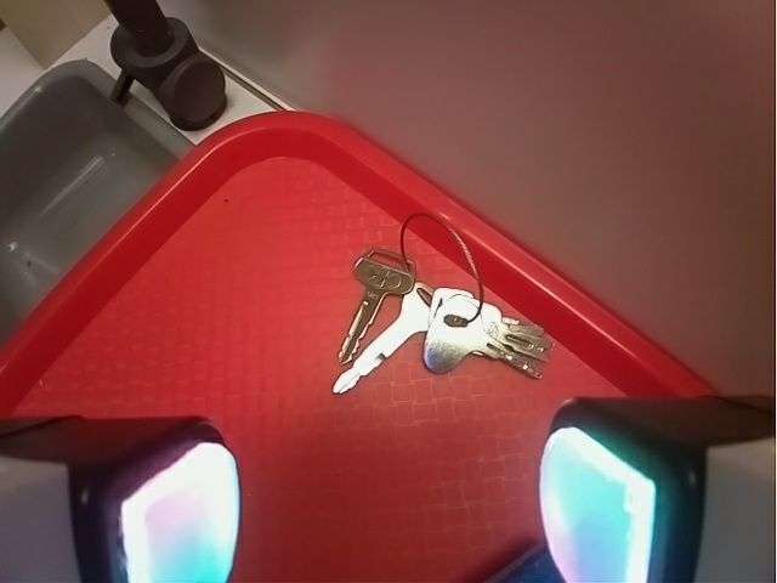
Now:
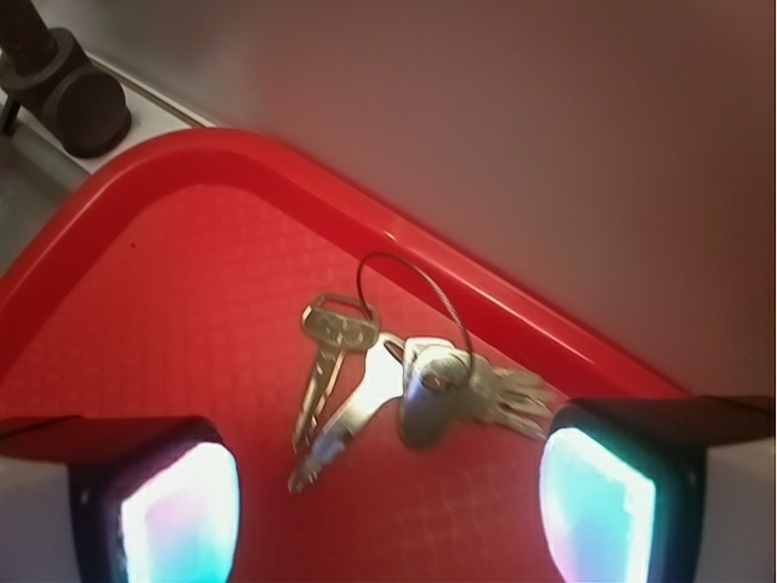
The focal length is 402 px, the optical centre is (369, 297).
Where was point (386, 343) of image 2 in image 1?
[419, 290]
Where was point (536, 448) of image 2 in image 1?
[533, 385]
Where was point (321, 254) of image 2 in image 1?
[373, 218]
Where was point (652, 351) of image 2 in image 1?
[637, 313]
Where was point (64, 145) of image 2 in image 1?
[173, 118]
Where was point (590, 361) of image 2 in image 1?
[583, 316]
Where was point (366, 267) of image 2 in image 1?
[408, 230]
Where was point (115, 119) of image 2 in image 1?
[216, 99]
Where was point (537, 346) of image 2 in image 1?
[541, 302]
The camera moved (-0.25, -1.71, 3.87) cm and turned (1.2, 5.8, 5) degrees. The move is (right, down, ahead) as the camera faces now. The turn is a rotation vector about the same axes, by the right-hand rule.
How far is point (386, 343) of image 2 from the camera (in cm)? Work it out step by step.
Match in image 1: (419, 290)
Lens distortion: small
Without the rotation = (419, 290) rotated by (-1.2, -5.8, -5) degrees = (378, 296)
Shift in y = 296 - 343 = -47 px
Pixels from centre = 296 - 297 = -1 px
Depth = (focal length * move down - pixels from centre * move ahead) / shift = (402 * (-1.71) - (-1) * 3.87) / (-47) = (-687.42 - (-3.87)) / (-47) = -683.55 / (-47) = 14.5 cm
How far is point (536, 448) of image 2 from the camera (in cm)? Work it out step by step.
Match in image 1: (533, 385)
Lens distortion: small
Without the rotation = (533, 385) rotated by (-1.2, -5.8, -5) degrees = (495, 378)
Shift in y = 378 - 448 = -70 px
Pixels from centre = 378 - 297 = 81 px
Depth = (focal length * move down - pixels from centre * move ahead) / shift = (402 * (-1.71) - 81 * 3.87) / (-70) = (-687.42 - 313.47) / (-70) = -1000.89 / (-70) = 14.3 cm
